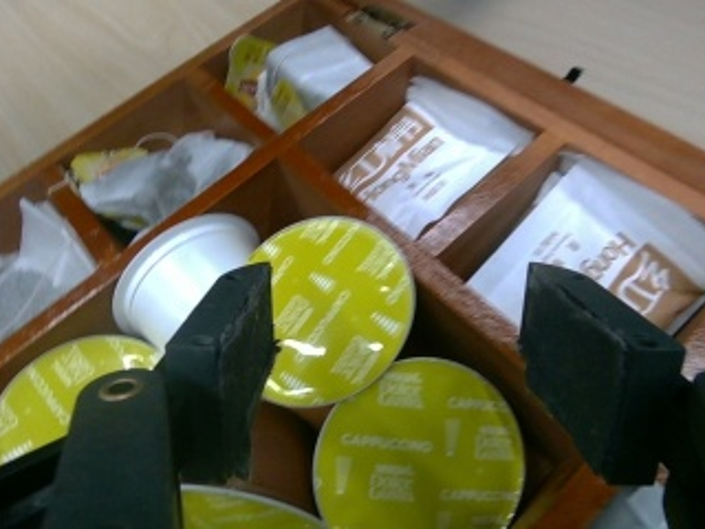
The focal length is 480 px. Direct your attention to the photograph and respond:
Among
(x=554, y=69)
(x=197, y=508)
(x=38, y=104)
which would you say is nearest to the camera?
(x=197, y=508)

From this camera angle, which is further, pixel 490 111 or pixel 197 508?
pixel 490 111

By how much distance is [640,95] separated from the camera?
0.692 feet

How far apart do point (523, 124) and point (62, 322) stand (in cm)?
15.2

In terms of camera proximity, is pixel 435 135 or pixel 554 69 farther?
pixel 554 69

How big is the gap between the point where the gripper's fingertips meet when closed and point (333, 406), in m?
0.03

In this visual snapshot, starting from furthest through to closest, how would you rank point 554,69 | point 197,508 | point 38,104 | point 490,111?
1. point 38,104
2. point 554,69
3. point 490,111
4. point 197,508

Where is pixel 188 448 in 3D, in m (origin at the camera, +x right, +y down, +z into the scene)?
(-0.024, 0.026, 0.069)

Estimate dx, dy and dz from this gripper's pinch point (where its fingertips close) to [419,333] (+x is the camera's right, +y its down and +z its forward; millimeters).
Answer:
(10, 11, 25)

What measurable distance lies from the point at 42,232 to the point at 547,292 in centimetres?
16.2

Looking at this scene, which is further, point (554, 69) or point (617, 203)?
point (554, 69)

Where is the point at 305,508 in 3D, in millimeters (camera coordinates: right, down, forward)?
(-11, 57, 111)

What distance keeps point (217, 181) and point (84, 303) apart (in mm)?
54

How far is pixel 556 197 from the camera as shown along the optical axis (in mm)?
141

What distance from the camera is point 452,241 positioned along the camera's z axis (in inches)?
5.17

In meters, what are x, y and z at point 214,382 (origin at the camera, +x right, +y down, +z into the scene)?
(-0.019, 0.016, 0.066)

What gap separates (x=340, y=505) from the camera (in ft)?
0.36

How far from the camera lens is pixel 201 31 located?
287 millimetres

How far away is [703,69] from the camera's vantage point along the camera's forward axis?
0.21 m

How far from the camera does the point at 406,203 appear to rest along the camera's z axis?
0.514ft

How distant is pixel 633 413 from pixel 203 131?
17.9 centimetres

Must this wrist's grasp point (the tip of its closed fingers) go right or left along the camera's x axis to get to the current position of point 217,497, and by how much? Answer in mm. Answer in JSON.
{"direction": "left", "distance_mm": 39}

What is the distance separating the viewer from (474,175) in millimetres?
156

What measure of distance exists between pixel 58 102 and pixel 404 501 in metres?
0.28

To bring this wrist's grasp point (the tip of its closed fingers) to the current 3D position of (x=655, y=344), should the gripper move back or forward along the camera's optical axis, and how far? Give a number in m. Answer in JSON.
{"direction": "back", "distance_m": 0.048}

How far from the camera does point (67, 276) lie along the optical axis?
0.16m

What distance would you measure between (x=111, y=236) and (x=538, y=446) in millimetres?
142
